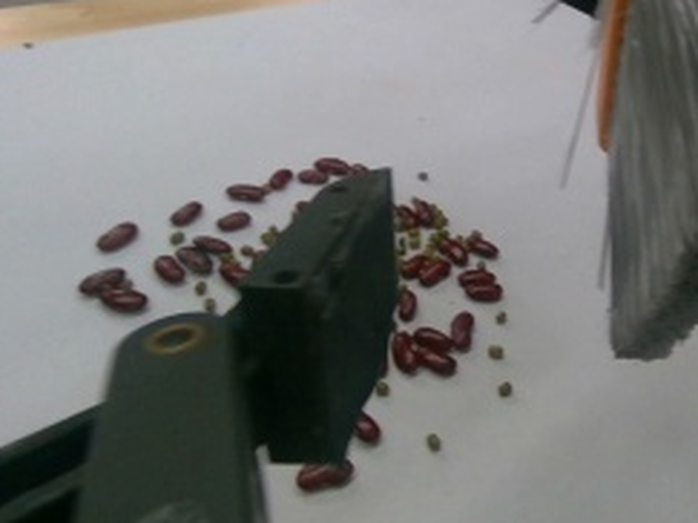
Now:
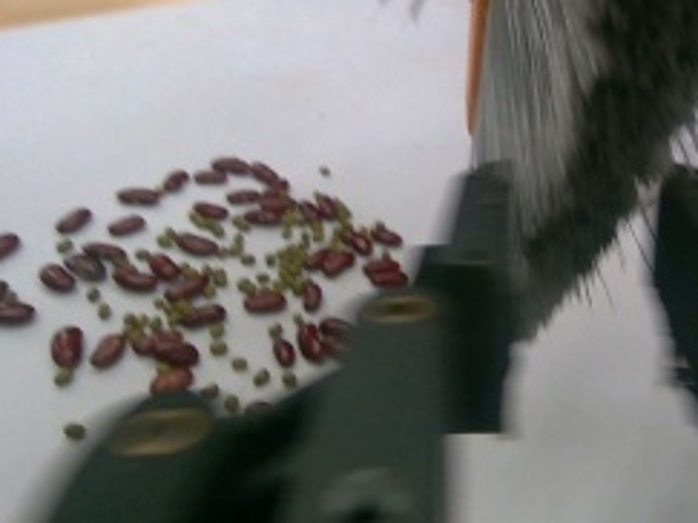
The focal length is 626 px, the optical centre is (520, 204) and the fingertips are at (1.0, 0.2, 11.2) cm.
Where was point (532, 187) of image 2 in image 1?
[684, 205]
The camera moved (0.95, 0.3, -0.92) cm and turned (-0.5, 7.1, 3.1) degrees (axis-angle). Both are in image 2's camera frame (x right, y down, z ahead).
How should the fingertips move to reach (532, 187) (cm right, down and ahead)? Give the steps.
Match in image 1: (684, 205)
Lens distortion: small
Without the rotation = (684, 205) rotated by (0.5, -7.1, -3.1) degrees = (603, 193)
Parallax in x = 603 - 532 = 71 px
Pixels from centre = 603 - 520 = 83 px
Depth = (focal length * move right - pixels from centre * move ahead) / parallax = (626 * 0.95 - 83 * (-0.92)) / 71 = (594.7 - (-76.36)) / 71 = 671.06 / 71 = 9.5 cm
Right of the camera = (x - centre x) * depth / focal length = (532 - 520) * 9.5 / 626 = 0.2 cm
Down from the camera = (y - centre y) * depth / focal length = (187 - 204) * 9.5 / 626 = -0.3 cm
Offset = (right, down, depth) - fingertips = (0.2, -0.3, 9.5) - (1.0, 0.2, 11.2) = (-0.8, -0.5, -1.7) cm
Between the fingers? yes
